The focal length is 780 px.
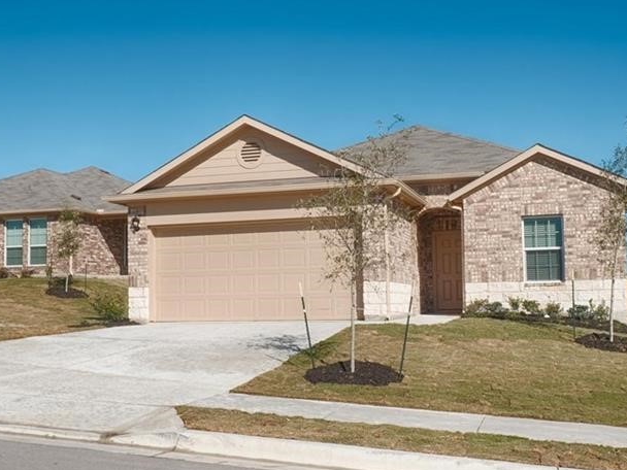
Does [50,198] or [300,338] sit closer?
[300,338]

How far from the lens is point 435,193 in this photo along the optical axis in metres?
24.0

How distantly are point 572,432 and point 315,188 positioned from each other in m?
10.6

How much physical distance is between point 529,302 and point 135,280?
34.3 ft

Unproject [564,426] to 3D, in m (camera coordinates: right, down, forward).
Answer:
(3.28, 2.49, 10.02)

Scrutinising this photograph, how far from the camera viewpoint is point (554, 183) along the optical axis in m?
21.1

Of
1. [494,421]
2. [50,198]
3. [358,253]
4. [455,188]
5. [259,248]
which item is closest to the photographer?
[494,421]

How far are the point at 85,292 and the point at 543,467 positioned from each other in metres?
22.3

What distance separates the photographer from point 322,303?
759 inches

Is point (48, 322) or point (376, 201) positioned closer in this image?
point (376, 201)

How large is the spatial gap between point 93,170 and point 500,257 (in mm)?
22805

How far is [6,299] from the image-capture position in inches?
998

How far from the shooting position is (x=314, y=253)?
1915 centimetres

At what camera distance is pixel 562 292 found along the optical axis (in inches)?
820

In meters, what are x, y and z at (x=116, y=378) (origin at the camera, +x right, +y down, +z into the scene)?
(-3.15, 2.30, 12.82)

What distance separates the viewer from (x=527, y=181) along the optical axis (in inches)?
842

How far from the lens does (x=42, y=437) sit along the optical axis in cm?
955

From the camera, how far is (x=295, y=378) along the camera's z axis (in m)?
12.7

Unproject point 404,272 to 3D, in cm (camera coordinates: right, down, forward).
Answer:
(253, 104, 2138)

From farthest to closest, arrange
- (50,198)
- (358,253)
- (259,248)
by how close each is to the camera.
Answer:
(50,198), (259,248), (358,253)

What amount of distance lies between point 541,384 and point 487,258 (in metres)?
9.45

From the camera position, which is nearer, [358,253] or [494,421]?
[494,421]

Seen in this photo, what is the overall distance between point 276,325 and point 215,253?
9.52 ft
